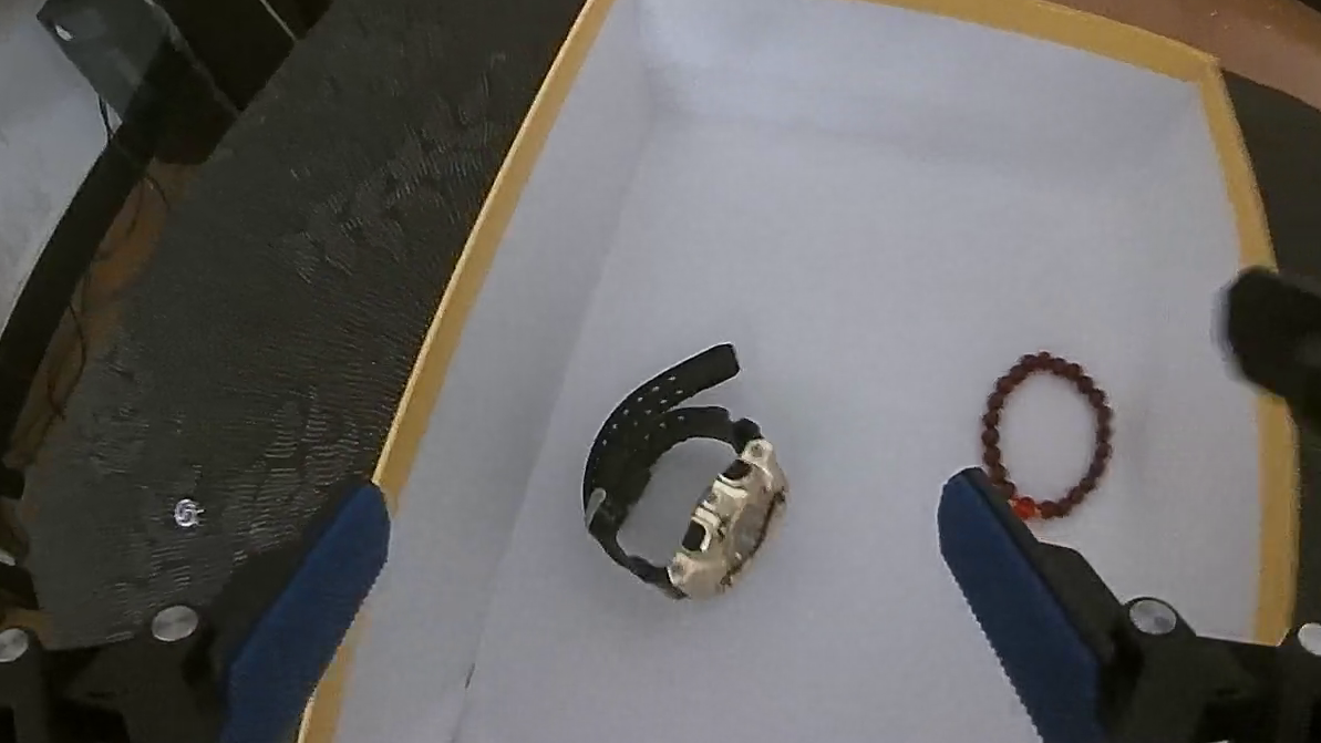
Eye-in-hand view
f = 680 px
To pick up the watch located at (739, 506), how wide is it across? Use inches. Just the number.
3

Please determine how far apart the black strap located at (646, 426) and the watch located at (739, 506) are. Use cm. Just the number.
5

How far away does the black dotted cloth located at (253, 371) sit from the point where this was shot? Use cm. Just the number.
29

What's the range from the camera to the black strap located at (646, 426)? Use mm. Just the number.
231

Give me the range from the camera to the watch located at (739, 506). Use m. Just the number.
0.20

